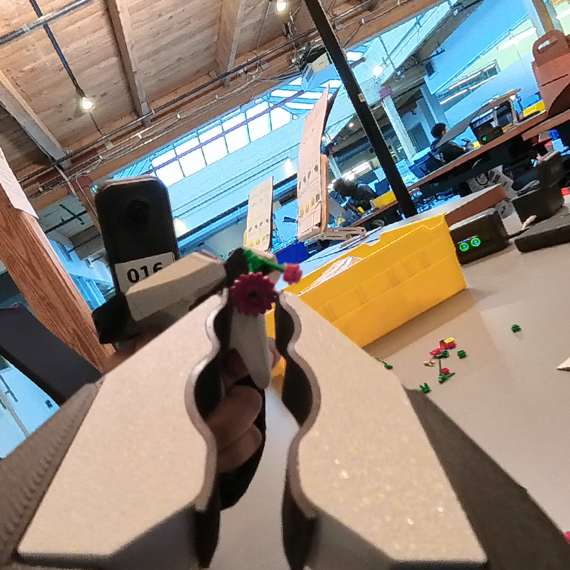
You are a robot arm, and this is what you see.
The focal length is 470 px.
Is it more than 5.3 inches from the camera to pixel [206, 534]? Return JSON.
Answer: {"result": false}
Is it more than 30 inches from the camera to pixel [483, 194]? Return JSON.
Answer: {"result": true}
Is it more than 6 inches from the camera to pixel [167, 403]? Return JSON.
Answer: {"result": false}
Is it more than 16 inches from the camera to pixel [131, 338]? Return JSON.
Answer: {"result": false}
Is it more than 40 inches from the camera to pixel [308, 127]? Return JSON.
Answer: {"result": true}
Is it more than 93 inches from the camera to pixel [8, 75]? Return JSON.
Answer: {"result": true}
